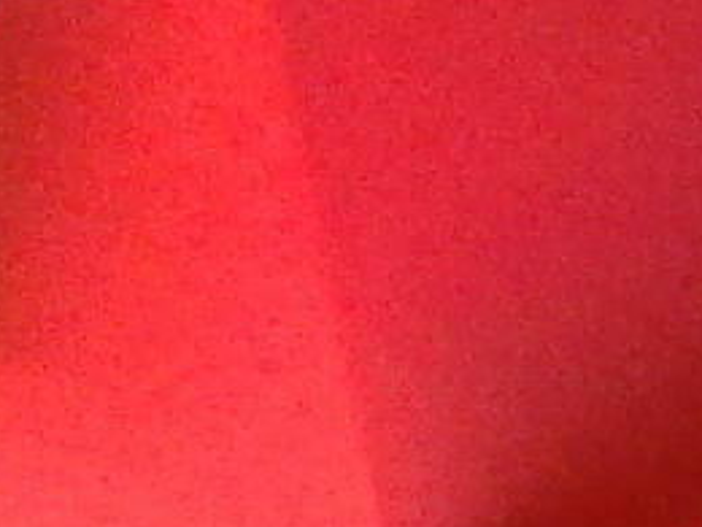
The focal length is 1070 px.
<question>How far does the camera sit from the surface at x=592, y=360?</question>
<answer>Roughly 3 inches</answer>
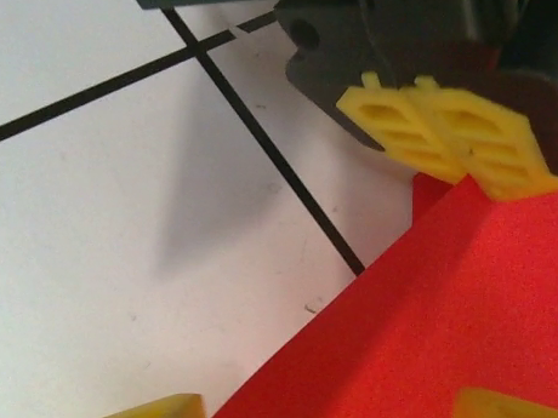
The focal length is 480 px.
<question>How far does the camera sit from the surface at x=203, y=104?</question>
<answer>Roughly 6 inches</answer>
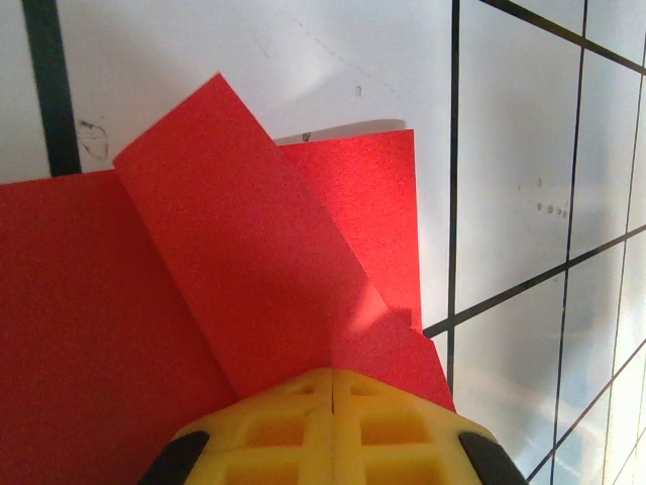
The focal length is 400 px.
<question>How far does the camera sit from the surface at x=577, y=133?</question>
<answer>Roughly 7 inches</answer>
